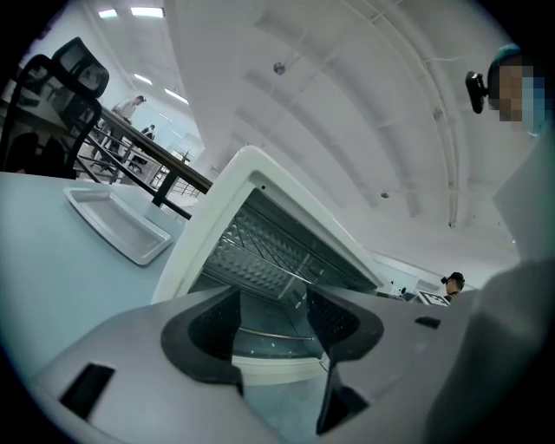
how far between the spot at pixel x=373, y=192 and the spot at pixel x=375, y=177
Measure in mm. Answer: 627 mm
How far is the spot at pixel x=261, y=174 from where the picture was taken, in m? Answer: 0.102 m
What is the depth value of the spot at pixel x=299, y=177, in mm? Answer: 4867 mm
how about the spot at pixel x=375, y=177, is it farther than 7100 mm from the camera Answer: no
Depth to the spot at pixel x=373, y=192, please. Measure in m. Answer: 3.383 m
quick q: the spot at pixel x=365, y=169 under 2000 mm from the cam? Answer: no
